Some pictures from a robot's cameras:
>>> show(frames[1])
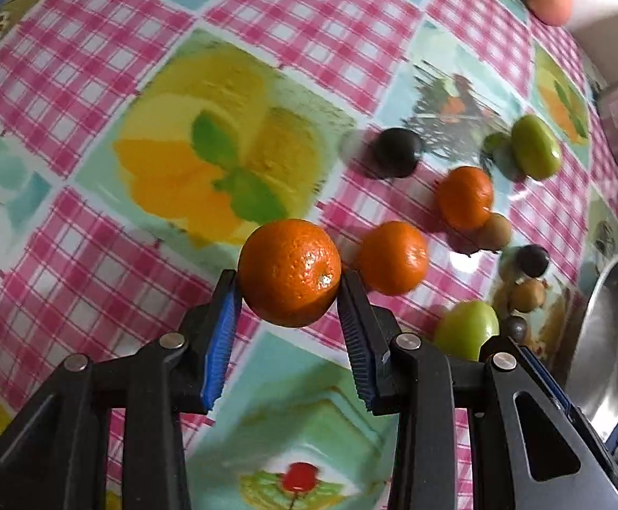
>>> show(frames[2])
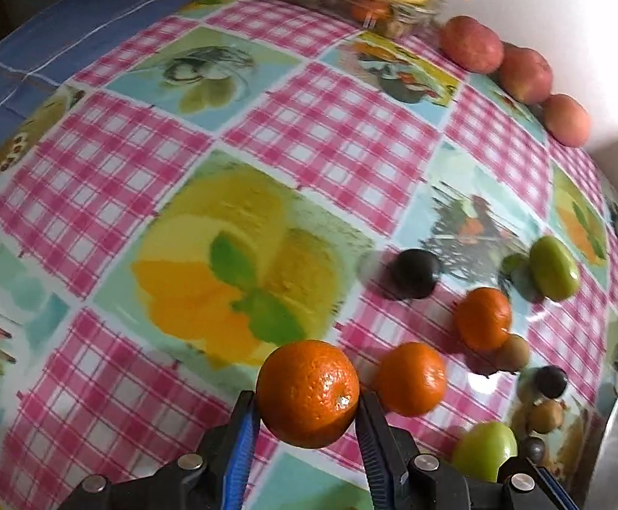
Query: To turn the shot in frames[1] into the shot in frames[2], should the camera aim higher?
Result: Yes
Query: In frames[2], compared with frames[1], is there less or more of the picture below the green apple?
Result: Less
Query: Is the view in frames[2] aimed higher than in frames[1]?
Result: Yes
